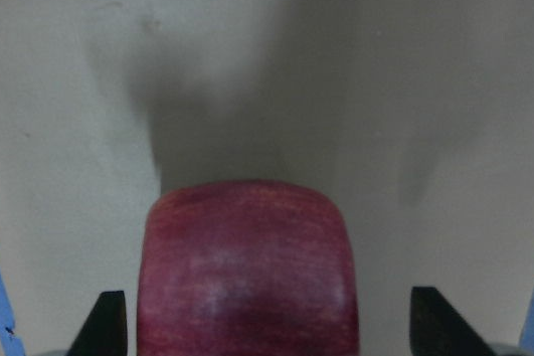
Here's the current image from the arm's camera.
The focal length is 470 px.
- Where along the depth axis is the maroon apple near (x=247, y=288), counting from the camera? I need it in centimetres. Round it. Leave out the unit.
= 13
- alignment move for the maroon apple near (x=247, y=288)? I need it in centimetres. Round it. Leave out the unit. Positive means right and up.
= -1, 2
